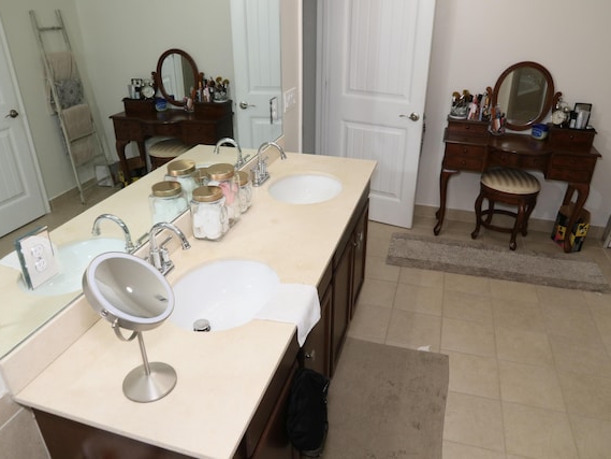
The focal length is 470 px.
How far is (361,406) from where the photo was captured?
2.08 metres

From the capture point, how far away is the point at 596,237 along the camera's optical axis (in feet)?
11.6

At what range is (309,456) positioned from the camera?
5.92ft

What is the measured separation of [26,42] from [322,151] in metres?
2.87

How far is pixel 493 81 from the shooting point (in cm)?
332

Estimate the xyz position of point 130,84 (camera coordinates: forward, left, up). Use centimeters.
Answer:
(143, 53, 44)

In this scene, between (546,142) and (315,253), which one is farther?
(546,142)

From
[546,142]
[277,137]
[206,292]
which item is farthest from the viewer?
[546,142]

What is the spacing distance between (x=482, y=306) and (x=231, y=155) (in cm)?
176

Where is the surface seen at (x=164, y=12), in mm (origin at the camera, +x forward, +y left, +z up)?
(1508, 453, 698)

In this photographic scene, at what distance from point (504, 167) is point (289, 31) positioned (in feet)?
6.17

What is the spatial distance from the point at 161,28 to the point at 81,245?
2.43 feet

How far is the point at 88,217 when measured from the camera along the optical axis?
1.30 meters

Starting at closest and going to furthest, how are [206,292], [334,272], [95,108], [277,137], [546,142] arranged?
[95,108]
[206,292]
[334,272]
[277,137]
[546,142]

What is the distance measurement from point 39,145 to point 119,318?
53cm

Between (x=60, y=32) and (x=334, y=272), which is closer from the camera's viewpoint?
(x=60, y=32)

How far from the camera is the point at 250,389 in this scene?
3.53ft

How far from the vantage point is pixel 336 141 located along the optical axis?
3.68 m

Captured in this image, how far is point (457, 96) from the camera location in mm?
3344

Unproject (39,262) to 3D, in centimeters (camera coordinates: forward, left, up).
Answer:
(114, 64, -8)

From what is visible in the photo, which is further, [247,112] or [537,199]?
[537,199]

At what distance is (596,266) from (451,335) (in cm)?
140

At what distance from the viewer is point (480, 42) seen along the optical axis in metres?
3.25
